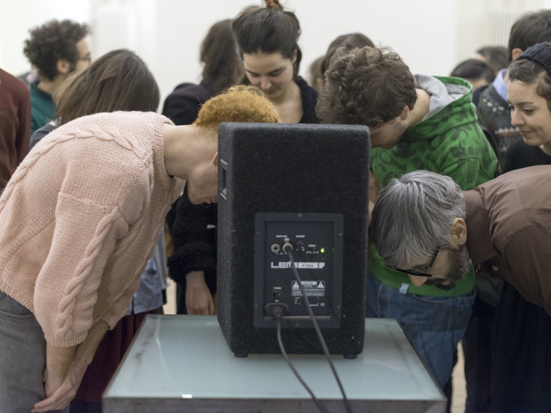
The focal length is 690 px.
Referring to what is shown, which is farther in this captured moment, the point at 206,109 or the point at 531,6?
the point at 531,6

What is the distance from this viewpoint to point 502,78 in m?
1.92

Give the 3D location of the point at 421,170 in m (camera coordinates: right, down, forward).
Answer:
(0.28, -0.07, 1.33)

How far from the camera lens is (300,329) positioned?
1.06 m

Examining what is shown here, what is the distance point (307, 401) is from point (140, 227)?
0.49 metres

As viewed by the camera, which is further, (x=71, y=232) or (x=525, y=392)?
(x=525, y=392)

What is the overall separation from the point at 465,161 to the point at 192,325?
0.69 meters

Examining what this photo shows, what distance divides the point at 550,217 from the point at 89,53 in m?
2.20

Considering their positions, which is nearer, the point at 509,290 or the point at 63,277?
the point at 63,277

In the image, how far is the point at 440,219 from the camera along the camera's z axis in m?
1.24

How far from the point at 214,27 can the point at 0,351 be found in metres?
1.26

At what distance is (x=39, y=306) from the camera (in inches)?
46.4

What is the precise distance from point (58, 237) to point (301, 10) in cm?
445

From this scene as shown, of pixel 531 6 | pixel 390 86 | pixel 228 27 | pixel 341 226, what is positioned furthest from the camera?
pixel 531 6

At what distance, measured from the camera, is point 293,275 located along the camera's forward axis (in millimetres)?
1036

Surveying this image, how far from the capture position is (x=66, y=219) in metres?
1.13

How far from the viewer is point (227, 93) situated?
1279 millimetres

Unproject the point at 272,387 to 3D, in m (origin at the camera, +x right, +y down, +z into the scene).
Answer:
(0.00, 0.25, 0.97)

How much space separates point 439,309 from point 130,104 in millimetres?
909

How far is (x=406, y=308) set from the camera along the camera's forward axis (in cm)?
161

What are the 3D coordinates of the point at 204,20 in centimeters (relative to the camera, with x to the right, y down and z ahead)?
(-55, -143, 535)

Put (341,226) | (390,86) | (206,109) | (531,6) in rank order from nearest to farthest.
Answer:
1. (341,226)
2. (206,109)
3. (390,86)
4. (531,6)

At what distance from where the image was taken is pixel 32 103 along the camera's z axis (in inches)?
105
